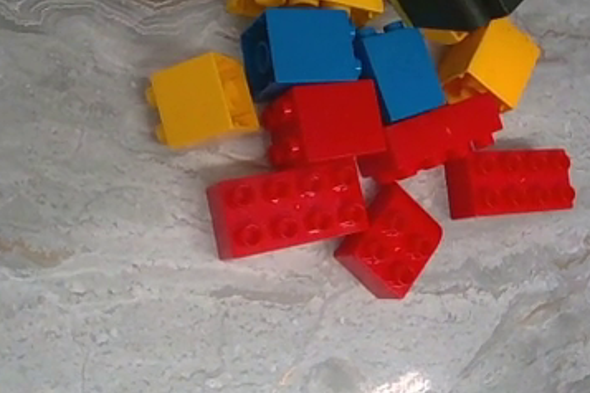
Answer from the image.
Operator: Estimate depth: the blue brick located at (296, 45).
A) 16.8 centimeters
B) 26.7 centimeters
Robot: B) 26.7 centimeters
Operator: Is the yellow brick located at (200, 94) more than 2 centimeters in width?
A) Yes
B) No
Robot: A) Yes
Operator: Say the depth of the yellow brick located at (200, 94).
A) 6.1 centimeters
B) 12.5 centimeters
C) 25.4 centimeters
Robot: C) 25.4 centimeters
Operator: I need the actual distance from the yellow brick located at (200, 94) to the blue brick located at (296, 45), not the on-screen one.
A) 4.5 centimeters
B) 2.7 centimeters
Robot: A) 4.5 centimeters
